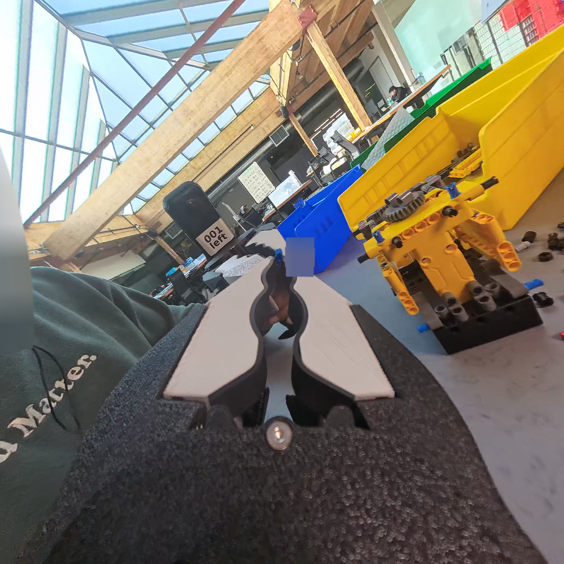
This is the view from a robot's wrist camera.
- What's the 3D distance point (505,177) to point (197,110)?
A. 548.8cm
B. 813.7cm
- A. 548.8cm
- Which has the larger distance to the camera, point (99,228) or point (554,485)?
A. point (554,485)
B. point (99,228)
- B. point (99,228)
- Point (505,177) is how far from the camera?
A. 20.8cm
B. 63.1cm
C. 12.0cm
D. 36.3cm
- A. 20.8cm
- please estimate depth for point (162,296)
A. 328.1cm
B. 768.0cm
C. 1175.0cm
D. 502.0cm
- A. 328.1cm
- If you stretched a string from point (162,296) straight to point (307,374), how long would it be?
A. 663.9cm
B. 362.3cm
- B. 362.3cm
